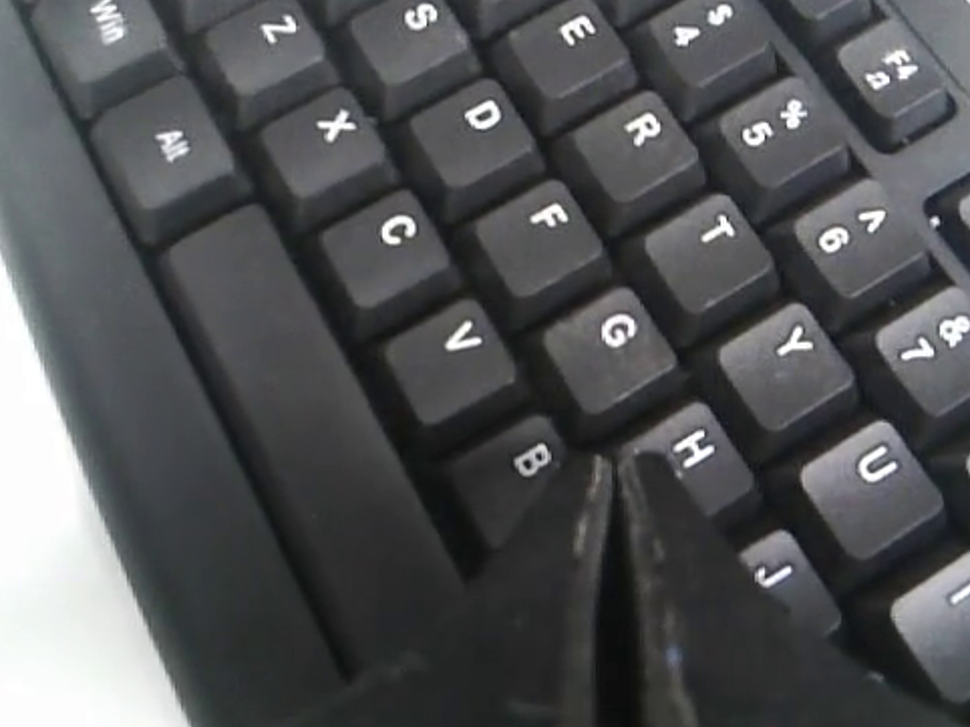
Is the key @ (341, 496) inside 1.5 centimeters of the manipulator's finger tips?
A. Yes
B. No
B
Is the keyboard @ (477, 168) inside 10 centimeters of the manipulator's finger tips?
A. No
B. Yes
B
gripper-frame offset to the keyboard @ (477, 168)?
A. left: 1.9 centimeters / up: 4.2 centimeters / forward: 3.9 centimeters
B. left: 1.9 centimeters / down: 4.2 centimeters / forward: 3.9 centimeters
A
